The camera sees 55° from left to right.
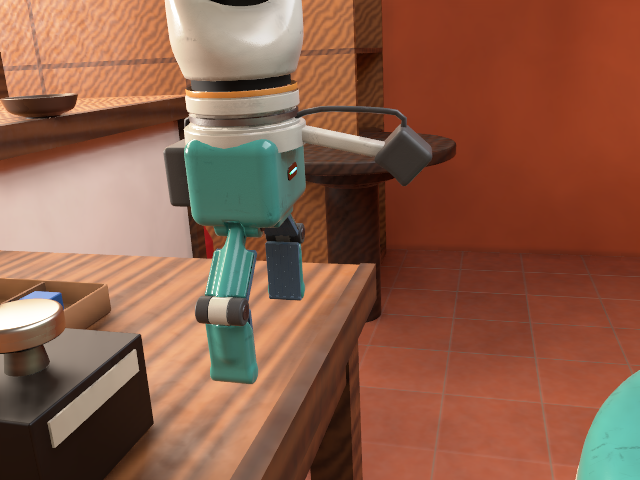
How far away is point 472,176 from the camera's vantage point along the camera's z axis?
3.550 m

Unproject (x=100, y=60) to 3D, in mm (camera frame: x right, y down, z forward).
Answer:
(-1077, -881, 3012)

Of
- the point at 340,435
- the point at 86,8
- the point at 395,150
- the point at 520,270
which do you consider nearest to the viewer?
the point at 395,150

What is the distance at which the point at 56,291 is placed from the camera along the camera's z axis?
82.9 cm

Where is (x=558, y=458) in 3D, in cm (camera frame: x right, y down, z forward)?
(70.0, 64.1, 180.1)

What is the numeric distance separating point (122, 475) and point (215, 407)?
11.1 cm

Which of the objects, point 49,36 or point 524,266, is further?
point 524,266

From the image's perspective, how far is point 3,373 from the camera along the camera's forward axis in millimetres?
472

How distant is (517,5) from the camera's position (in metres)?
3.235

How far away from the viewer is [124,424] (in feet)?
1.670

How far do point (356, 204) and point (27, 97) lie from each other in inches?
54.86

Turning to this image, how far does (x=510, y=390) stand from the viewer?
2.170 meters

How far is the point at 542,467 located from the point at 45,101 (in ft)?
5.415

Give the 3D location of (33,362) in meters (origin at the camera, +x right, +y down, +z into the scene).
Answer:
(-0.219, 0.094, 0.470)

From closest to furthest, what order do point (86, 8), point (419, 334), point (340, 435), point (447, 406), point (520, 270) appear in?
point (340, 435) → point (447, 406) → point (419, 334) → point (86, 8) → point (520, 270)

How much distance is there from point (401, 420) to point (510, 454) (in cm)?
36.0

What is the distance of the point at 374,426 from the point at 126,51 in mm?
2113

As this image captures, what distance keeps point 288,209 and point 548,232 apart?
3.444m

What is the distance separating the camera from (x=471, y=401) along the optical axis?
2.114 m

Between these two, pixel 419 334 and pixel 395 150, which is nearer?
pixel 395 150

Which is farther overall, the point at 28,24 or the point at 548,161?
the point at 548,161

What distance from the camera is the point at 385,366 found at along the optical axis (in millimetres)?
2380

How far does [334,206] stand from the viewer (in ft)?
8.688
